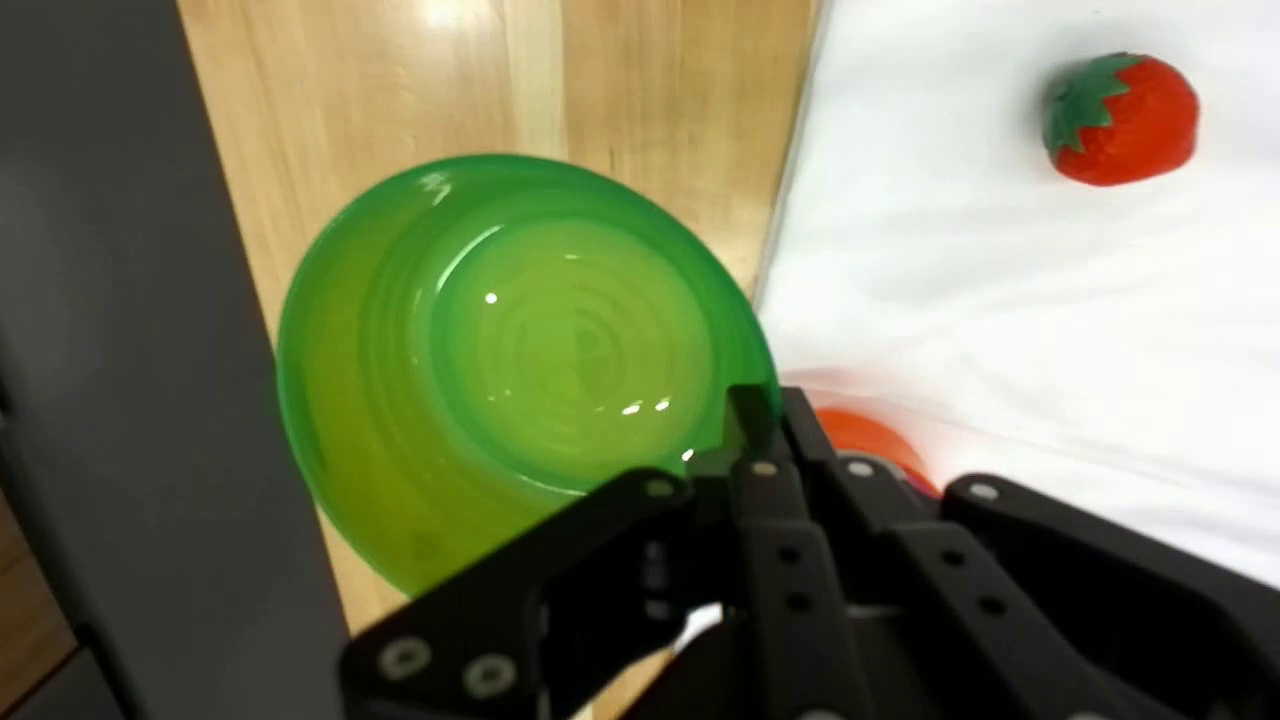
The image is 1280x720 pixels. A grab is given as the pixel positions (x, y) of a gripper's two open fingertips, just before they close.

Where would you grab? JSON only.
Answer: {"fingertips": [[1038, 193], [1183, 32]]}

